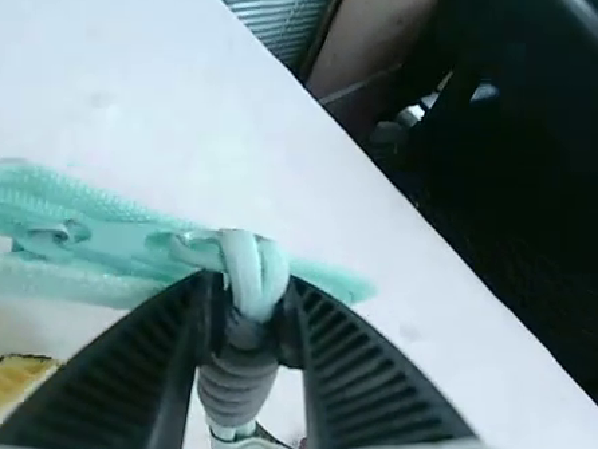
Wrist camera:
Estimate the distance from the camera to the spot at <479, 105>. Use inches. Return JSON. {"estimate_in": 26.6}
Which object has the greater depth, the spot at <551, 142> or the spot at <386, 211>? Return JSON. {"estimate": "spot at <551, 142>"}
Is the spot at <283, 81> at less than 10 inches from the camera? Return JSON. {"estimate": false}
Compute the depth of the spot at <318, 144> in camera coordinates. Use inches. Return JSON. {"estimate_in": 20.0}
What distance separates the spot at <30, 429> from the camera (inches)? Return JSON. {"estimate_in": 3.3}
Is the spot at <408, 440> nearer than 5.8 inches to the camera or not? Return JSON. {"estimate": true}
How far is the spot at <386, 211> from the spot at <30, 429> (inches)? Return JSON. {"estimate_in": 16.6}
